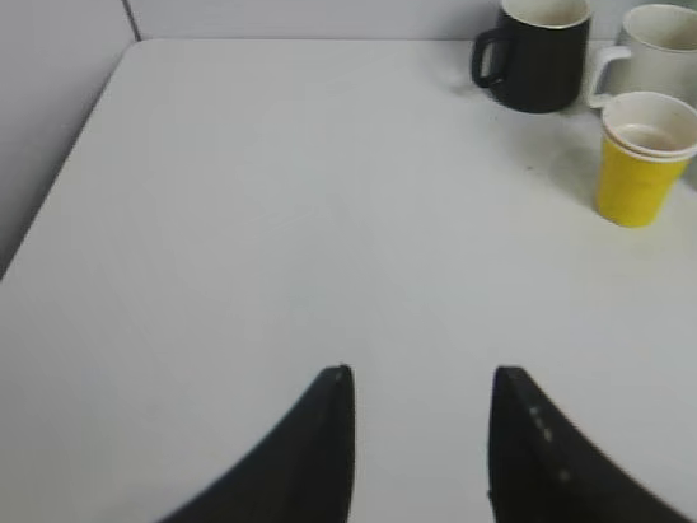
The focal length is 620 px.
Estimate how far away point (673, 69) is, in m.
0.523
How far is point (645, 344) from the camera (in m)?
0.414
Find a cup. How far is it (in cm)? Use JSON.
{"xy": [674, 33], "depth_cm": 57.4}
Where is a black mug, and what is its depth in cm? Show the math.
Location: (538, 42)
Endpoints: (476, 39), (583, 54)
Span in pixels = √((583 - 476)² + (54 - 39)²) = 108 px
True span ≈ 9.9 cm
Distance from the camera = focal length · true span / span in pixels = 620 · 9.9 / 108 = 56.8 cm
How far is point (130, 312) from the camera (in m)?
0.423
